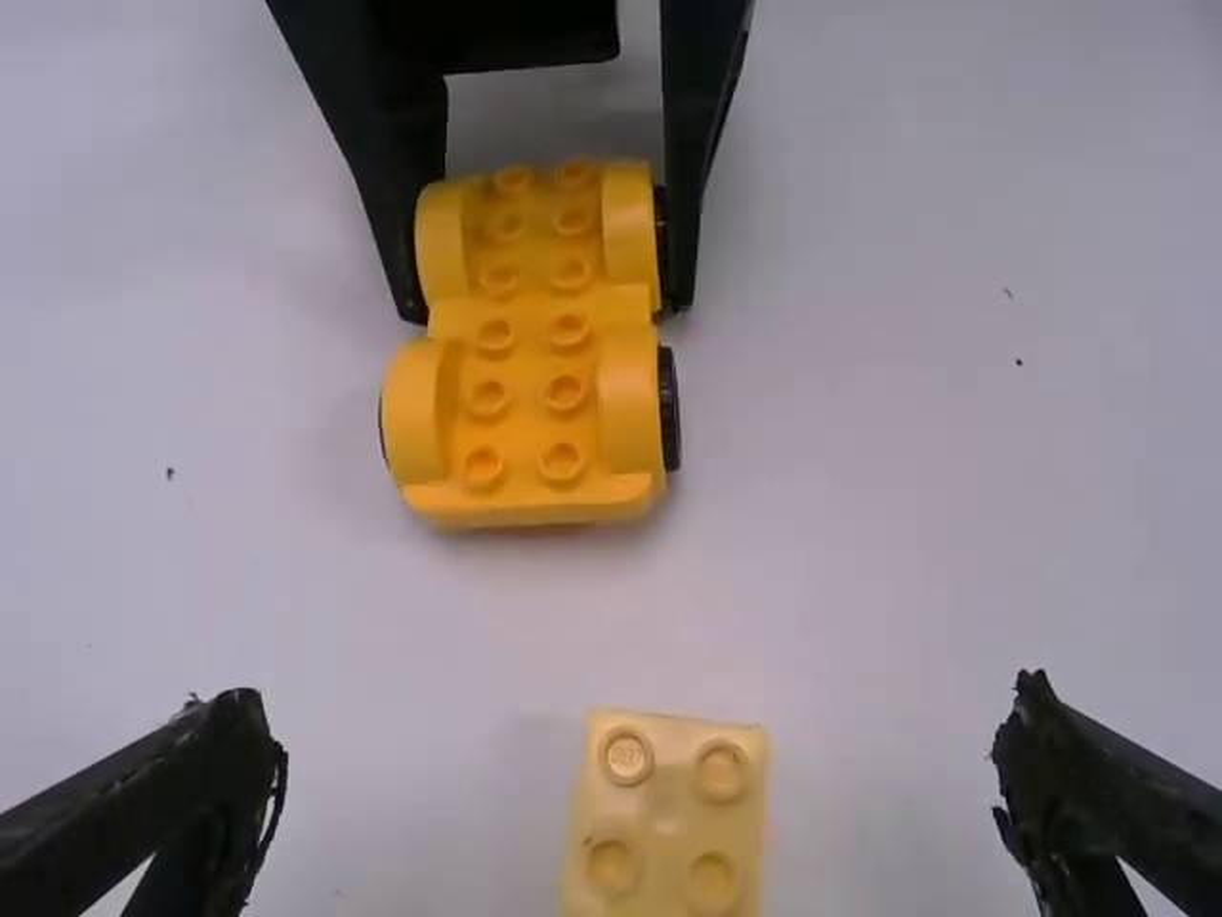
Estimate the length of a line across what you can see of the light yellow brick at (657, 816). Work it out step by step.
Physical size ≈ 3.3 cm
Edge pixels: (570, 810), (764, 825)
Size in the image = sqrt((764 - 570)^2 + (825 - 810)^2) = 195 px
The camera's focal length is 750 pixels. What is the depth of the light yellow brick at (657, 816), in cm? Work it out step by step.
Distance = focal length * physical size / size in the image = 750 * 3.3 / 195 = 12.7 cm
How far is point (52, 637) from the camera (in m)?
0.164
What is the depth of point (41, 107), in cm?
24.2
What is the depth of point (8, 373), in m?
0.196
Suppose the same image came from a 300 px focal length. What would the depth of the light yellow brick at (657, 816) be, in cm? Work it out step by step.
Distance = focal length * physical size / size in the image = 300 * 3.3 / 195 = 5.1 cm
